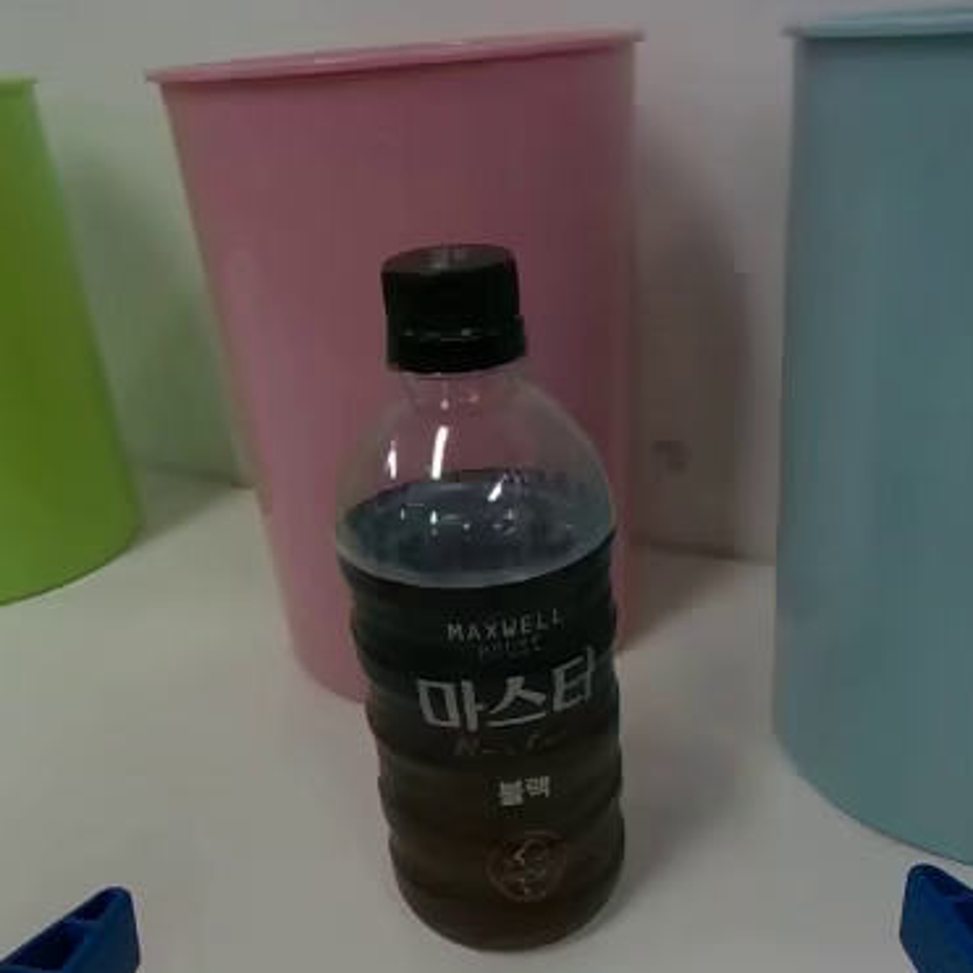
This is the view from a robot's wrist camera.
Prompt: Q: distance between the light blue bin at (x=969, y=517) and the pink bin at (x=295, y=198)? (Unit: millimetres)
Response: Just about 207 mm.

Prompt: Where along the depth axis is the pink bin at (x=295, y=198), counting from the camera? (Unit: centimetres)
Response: The depth is 30.0 cm.

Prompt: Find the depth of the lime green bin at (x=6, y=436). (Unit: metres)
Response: The lime green bin at (x=6, y=436) sits about 0.468 m away.

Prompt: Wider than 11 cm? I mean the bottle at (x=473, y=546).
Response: nope

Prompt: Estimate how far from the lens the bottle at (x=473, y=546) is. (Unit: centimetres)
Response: Somewhere near 22.7 cm.

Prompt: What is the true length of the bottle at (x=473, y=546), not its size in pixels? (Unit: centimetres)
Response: Somewhere around 18.3 cm.

